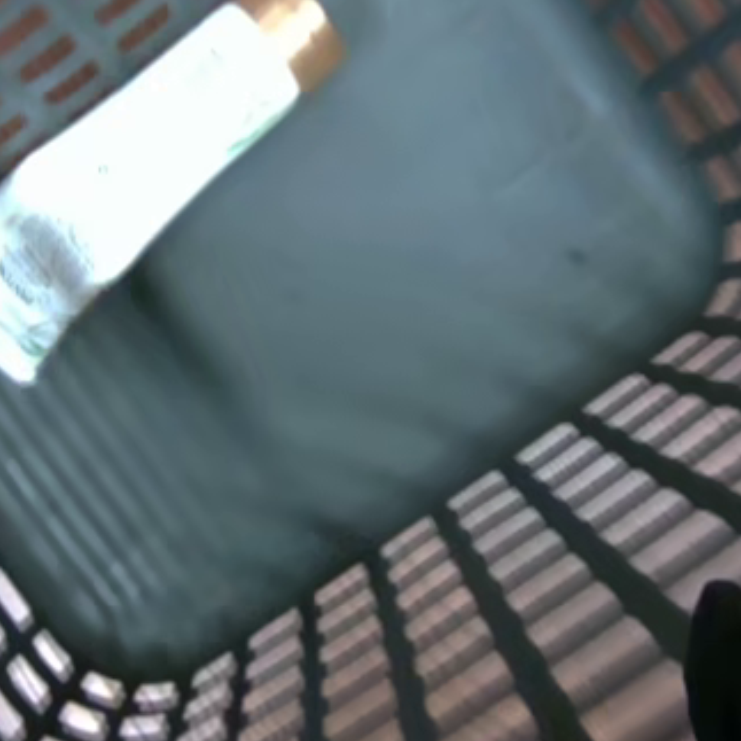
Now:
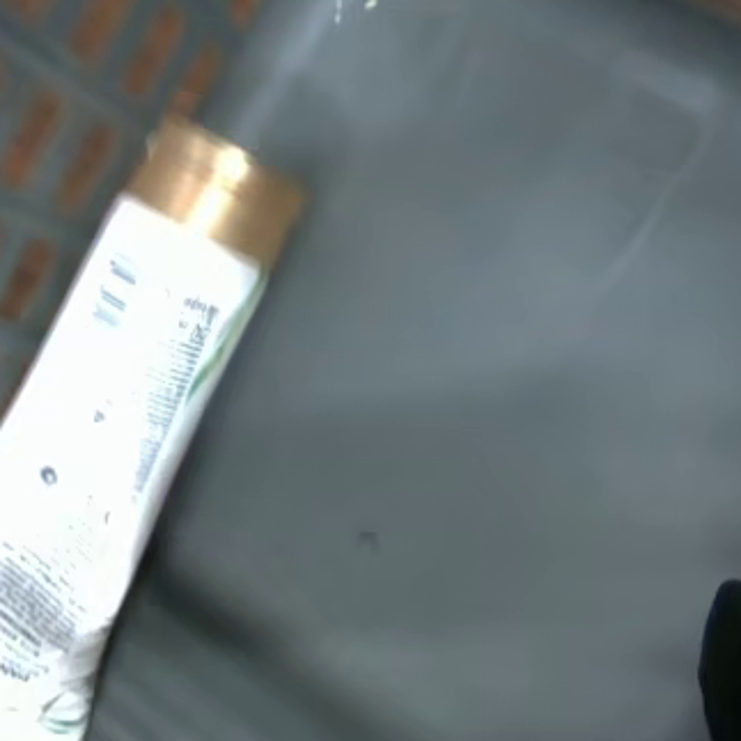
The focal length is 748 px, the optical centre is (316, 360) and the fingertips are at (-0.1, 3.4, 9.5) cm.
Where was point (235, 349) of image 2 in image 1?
[263, 136]
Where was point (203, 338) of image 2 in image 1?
[249, 120]
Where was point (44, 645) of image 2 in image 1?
[55, 282]
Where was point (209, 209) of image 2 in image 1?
[289, 35]
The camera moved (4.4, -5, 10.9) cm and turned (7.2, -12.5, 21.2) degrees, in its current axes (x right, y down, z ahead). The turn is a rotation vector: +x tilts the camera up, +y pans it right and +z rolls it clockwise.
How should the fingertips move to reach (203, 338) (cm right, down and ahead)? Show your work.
In image 1: (249, 120)
Lens distortion: small
With the camera's turn undone = (249, 120) rotated by (-7.2, 12.5, -21.2) degrees = (346, 229)
Disparity in x = 346 - 203 = 143 px
Pixels from centre = 346 - 316 = 30 px
Depth = (focal length × move right - pixels from centre × move ahead) / disparity = (748 × 4.4 - 30 × 10.9) / 143 = (3291.2 - 327) / 143 = 2964.2 / 143 = 20.7 cm
Right of the camera = (x - centre x) × depth / focal length = (203 - 316) × 20.7 / 748 = -3.1 cm
Down from the camera = (y - centre y) × depth / focal length = (338 - 360) × 20.7 / 748 = -0.6 cm
Offset = (right, down, depth) - fingertips = (-3.1, -0.6, 20.7) - (-0.1, 3.4, 9.5) = (-3.0, -4.0, 11.2) cm
Between the fingers? no
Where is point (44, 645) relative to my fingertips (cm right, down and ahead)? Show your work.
In image 1: (55, 282)
Lens distortion: small
With the camera's turn undone = (55, 282) rotated by (-7.2, 12.5, -21.2) degrees = (231, 442)
Disparity in y = 442 - 645 = -203 px
Pixels from centre = 442 - 360 = 82 px
Depth = (focal length × move down - pixels from centre × move ahead) / disparity = (748 × (-5) - 82 × 10.9) / (-203) = (-3740 - 893.8) / (-203) = -4633.8 / (-203) = 22.8 cm
Right of the camera = (x - centre x) × depth / focal length = (44 - 316) × 22.8 / 748 = -8.3 cm
Down from the camera = (y - centre y) × depth / focal length = (645 - 360) × 22.8 / 748 = 8.7 cm
Offset = (right, down, depth) - fingertips = (-8.3, 8.7, 22.8) - (-0.1, 3.4, 9.5) = (-8.2, 5.3, 13.3) cm
Between the fingers? no
